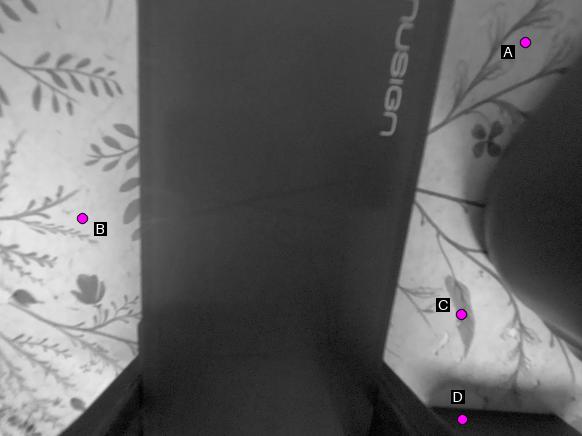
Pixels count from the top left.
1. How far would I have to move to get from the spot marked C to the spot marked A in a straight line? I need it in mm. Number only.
89
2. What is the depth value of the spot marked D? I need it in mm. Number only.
107
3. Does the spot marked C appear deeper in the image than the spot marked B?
Yes.
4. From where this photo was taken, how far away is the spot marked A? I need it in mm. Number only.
88
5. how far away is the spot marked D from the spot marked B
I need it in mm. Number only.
163
